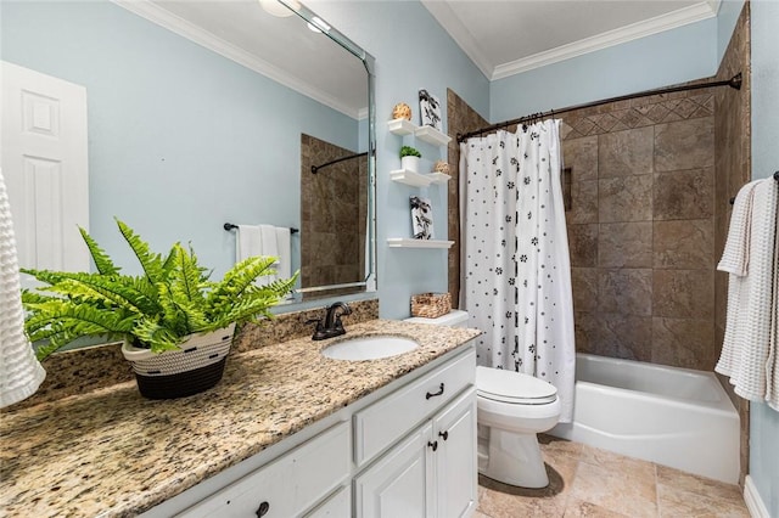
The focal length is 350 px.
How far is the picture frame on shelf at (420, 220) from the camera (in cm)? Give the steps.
Edge pixels: (419, 196), (423, 240)
True size ≈ 25.0 cm
Size in the image = √((423 - 419)² + (240 - 196)²) = 44 px
Distance = focal length · true size / size in the image = 350 · 25.0 / 44 = 198.9 cm
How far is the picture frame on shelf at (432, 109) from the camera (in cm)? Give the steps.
Edge pixels: (426, 90), (429, 127)
True size ≈ 22.0 cm
Size in the image = √((429 - 426)² + (127 - 90)²) = 37 px
Distance = focal length · true size / size in the image = 350 · 22.0 / 37 = 208.1 cm
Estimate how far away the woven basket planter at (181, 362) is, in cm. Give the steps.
Edge pixels: (122, 352), (234, 334)
True size ≈ 25.2 cm
Size in the image = √((234 - 122)² + (352 - 334)²) = 113 px
Distance = focal length · true size / size in the image = 350 · 25.2 / 113 = 78.1 cm
